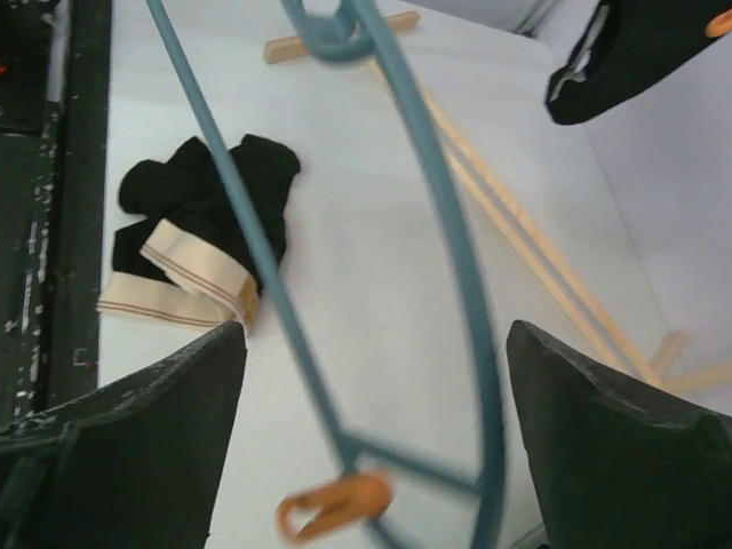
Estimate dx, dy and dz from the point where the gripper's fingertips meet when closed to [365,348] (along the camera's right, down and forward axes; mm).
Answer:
(-4, 55, 330)

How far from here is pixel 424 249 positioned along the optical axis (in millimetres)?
563

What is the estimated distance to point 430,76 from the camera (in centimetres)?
71.2

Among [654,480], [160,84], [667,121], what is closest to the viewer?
[654,480]

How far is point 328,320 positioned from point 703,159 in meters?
0.556

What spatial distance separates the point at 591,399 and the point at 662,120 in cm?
76.6

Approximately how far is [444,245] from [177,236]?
300mm

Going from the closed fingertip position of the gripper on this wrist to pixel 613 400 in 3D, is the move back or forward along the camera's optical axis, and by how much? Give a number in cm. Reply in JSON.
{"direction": "back", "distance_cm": 6.3}

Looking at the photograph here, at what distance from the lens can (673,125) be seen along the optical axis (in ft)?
2.250

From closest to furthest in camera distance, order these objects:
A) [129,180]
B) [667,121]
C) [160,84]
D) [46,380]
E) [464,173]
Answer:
[46,380], [129,180], [160,84], [464,173], [667,121]

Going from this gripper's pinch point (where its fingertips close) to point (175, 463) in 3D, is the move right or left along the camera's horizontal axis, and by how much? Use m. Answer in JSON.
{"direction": "left", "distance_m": 0.041}

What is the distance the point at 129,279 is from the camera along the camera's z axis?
411 mm

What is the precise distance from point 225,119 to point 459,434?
15.98 inches

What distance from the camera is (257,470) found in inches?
15.59

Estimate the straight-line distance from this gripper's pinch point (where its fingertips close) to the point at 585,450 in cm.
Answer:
7.0

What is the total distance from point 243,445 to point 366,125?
400 millimetres

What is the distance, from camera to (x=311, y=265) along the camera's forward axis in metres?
0.497

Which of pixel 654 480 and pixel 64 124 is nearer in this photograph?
pixel 654 480

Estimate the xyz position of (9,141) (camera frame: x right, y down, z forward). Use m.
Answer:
(-0.306, -0.115, 0.431)

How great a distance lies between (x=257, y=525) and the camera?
1.242 ft

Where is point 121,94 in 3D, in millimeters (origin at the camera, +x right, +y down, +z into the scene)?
(-243, -180, 497)

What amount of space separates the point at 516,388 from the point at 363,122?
52.6cm

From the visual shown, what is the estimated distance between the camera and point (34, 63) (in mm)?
465

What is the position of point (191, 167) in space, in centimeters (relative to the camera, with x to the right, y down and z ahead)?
(-16.4, -10.1, 47.0)

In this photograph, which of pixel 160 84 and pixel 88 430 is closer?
pixel 88 430

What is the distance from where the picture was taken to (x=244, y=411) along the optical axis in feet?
1.351

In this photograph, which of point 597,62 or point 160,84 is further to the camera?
point 160,84
